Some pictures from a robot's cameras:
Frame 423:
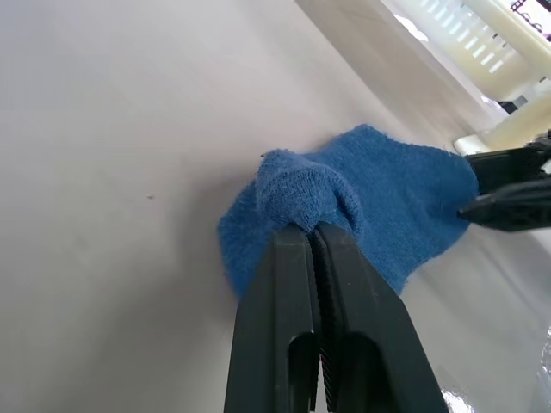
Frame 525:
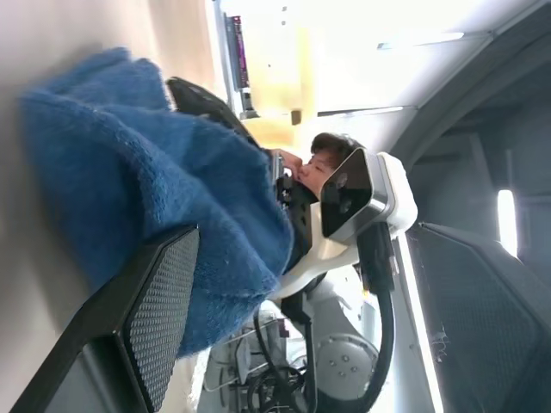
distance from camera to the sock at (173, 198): 9.4 centimetres.
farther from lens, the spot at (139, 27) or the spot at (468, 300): The spot at (139, 27).
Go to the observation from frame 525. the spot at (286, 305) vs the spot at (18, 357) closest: The spot at (18, 357).
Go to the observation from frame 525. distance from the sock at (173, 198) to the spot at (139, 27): 13.6 centimetres.
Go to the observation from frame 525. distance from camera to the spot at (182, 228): 9.2 centimetres.
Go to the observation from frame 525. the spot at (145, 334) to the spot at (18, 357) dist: 3.7 centimetres.
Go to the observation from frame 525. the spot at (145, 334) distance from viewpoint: 6.4 centimetres.
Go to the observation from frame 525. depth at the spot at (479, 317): 7.0 centimetres.
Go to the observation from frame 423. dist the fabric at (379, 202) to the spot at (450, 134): 21.4 centimetres.
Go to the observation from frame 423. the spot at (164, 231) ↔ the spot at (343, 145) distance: 12.0 centimetres.
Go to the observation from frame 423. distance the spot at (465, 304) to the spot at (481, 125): 32.3 centimetres.
